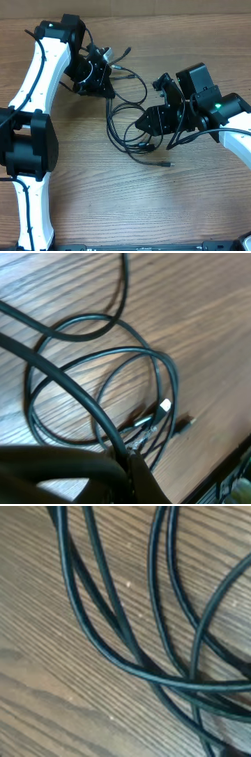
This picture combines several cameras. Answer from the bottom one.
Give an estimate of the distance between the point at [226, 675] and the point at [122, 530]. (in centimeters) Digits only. 10.3
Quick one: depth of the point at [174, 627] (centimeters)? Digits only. 26.3
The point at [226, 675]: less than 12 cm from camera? no
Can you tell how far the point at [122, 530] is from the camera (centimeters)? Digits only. 27.8
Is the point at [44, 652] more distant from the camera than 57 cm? no
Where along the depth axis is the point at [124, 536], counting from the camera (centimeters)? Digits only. 27.8
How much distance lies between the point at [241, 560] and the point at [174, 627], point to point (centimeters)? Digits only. 5.2
